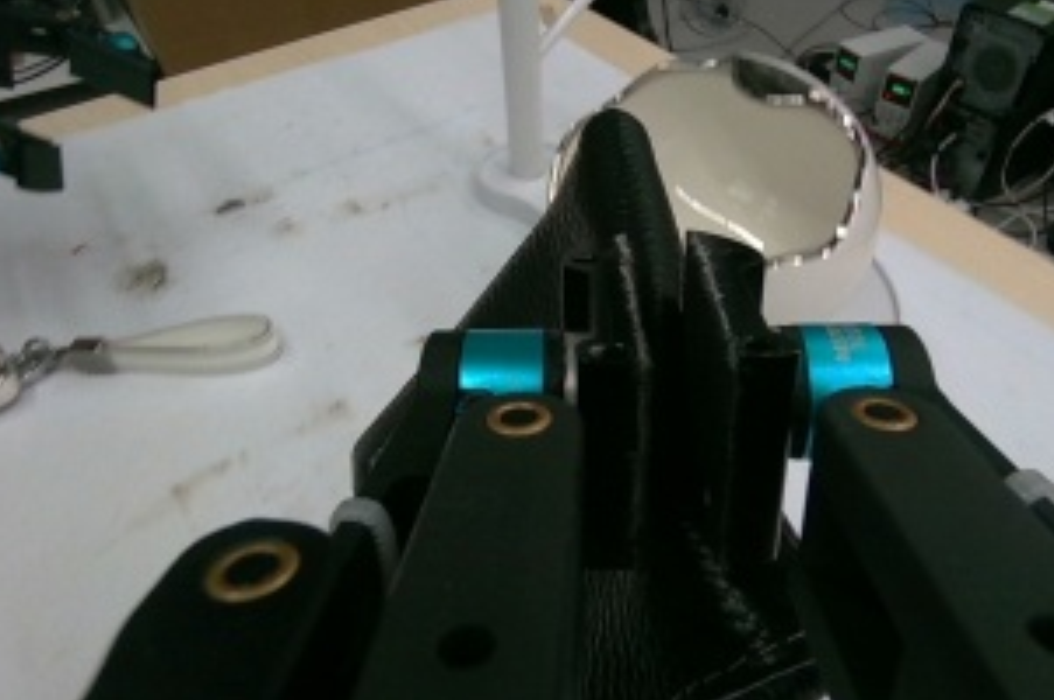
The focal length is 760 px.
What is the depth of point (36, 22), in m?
0.33
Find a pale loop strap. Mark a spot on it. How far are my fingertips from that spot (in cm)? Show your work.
Where the fingertips would meet: at (654, 386), depth ≈ 11.2 cm
Pale loop strap: at (222, 344), depth ≈ 34.3 cm
Forward = object depth − fingertip depth = 34.3 − 11.2 = 23.1 cm
Right of the fingertips ≈ -17.7 cm
Down from the fingertips ≈ -0.5 cm
Distance = √(forward² + right² + down²) = √(23.1² + (-17.7)² + (-0.5)²) = 29.1 cm
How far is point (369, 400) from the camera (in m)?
0.34
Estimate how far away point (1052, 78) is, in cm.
138.5
